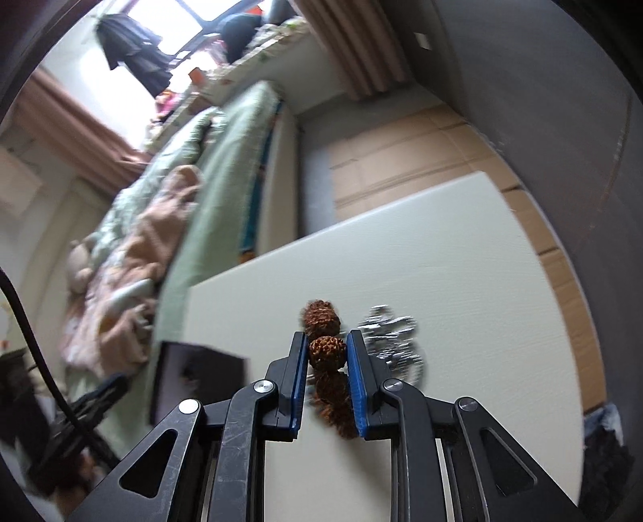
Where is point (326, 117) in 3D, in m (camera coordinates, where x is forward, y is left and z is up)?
(1.358, -0.006, 1.018)

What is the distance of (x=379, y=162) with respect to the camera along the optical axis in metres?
0.941

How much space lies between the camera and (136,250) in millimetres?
444

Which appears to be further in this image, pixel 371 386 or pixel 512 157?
pixel 512 157

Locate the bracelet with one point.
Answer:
(326, 348)

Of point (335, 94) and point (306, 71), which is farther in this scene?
point (335, 94)

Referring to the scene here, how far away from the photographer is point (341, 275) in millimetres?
236

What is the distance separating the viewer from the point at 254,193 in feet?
2.227

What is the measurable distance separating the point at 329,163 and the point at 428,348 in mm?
1109

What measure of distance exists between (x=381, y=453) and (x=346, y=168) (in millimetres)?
1070

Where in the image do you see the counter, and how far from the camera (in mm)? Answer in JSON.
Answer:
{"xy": [462, 281], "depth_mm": 173}

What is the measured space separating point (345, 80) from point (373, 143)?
0.516 m

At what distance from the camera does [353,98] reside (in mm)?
1194

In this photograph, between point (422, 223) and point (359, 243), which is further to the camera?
point (359, 243)

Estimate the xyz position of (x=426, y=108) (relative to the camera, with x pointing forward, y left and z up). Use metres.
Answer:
(0.970, -0.513, 0.853)

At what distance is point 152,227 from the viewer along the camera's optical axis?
1.505 feet

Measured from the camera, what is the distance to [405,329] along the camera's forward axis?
0.601 ft

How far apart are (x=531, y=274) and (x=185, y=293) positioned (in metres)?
0.462

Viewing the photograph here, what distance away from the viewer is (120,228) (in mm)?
855
